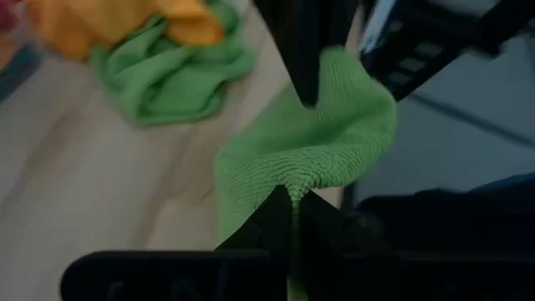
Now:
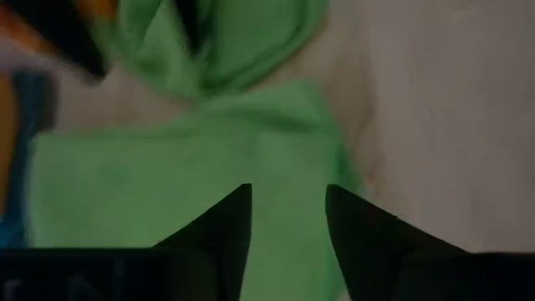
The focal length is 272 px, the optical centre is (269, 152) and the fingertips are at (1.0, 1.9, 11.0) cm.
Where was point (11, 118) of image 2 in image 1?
[9, 61]
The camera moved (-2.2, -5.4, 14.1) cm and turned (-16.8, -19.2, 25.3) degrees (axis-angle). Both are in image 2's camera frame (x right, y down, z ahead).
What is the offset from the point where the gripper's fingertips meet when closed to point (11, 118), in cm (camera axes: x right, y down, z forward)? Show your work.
Same point in image 1: (9, 61)
Lens distortion: small
Corrected for the turn = (9, 61) rotated by (16.8, 19.2, -25.3) degrees = (106, 87)
Disparity in x = 106 − 11 = 95 px
Pixels from centre = 106 − 269 = -163 px
Depth = (focal length × move right − pixels from centre × move ahead) / disparity = (272 × (-2.2) − (-163) × 14.1) / 95 = (-598.4 − (-2298.3)) / 95 = 1699.9 / 95 = 17.9 cm
Right of the camera ≈ -17.3 cm
Down from the camera ≈ -2.3 cm
Offset = (right, down, depth) − fingertips = (-17.3, -2.3, 17.9) − (1.0, 1.9, 11.0) = (-18.3, -4.2, 6.9) cm
Is that point where the fingertips would close? no
